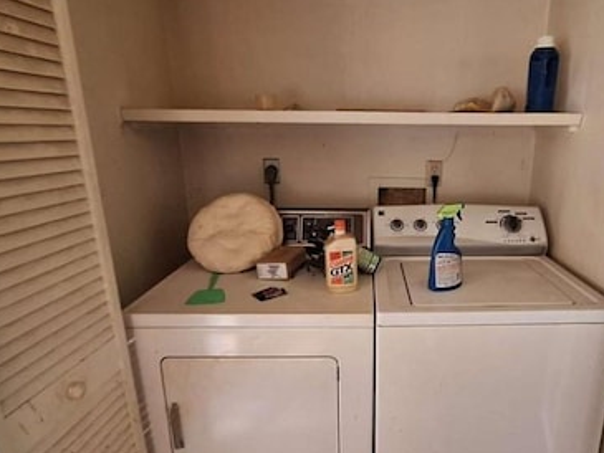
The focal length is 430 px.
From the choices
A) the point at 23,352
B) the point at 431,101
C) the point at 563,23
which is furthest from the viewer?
the point at 431,101

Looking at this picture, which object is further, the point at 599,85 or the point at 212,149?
the point at 212,149

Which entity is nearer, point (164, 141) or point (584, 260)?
point (584, 260)

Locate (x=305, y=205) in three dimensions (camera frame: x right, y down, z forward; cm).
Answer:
(4, -10, 206)

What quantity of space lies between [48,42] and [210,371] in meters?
0.93

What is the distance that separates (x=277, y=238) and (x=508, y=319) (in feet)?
3.03

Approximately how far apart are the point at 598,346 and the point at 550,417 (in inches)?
10.9

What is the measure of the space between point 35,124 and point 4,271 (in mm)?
322

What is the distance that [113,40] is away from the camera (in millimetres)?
1617

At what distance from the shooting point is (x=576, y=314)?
1.12m

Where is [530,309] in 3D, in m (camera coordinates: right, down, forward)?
(0.69, 0.25, 1.15)

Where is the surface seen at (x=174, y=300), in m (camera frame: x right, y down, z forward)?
(-0.38, 0.24, 1.46)

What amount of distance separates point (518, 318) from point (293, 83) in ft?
4.54

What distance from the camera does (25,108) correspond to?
41.2 inches

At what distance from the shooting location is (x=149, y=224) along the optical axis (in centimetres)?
182

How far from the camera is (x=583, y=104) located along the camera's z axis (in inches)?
54.8

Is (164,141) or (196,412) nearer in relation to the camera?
(196,412)

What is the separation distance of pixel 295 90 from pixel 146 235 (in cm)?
87

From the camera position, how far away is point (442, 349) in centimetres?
121

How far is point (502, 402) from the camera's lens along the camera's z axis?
1.22m

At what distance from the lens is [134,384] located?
1392 mm

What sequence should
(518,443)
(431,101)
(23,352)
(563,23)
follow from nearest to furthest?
(23,352), (518,443), (563,23), (431,101)

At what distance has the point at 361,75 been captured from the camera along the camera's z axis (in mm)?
1912
